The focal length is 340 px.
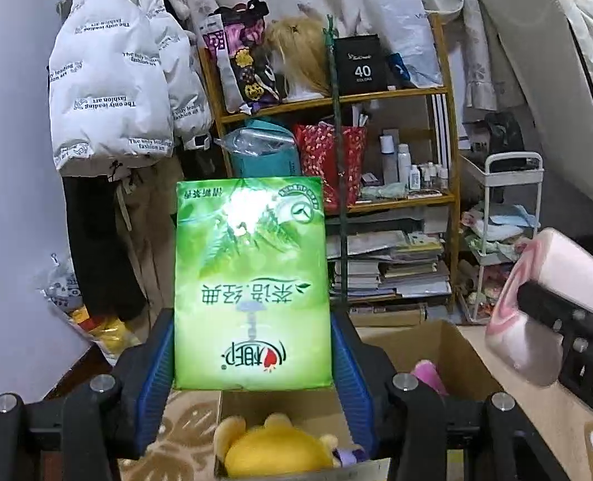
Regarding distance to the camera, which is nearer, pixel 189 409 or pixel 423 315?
pixel 189 409

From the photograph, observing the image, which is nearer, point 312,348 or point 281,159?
point 312,348

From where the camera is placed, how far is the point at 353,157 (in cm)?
95.9

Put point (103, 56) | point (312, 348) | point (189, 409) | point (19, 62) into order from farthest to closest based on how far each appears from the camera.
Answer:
point (19, 62) > point (103, 56) > point (189, 409) > point (312, 348)

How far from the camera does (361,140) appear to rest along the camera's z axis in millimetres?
958

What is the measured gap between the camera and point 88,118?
56.0 centimetres

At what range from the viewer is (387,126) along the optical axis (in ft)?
3.79

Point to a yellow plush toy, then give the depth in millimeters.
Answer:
(275, 450), 218 millimeters

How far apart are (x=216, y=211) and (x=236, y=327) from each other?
39mm

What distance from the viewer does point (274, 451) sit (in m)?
0.22

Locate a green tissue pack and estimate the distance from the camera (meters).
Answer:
[250, 283], 0.107 meters

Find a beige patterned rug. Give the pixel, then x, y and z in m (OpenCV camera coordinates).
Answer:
[174, 478], at (-0.130, 0.280, 0.311)

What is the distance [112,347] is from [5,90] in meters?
0.93

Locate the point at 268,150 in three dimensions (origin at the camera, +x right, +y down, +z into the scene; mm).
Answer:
(-73, -244, 907)

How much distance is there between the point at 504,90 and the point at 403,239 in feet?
2.13

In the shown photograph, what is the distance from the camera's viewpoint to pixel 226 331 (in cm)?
10.3

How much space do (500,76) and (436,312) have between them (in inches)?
33.47

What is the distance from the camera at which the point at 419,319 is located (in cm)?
110.8

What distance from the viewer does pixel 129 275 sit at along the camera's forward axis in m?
0.92

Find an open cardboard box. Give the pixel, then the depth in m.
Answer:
(453, 344), 0.331 m

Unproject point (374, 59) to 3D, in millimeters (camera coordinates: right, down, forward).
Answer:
(230, -499, 853)
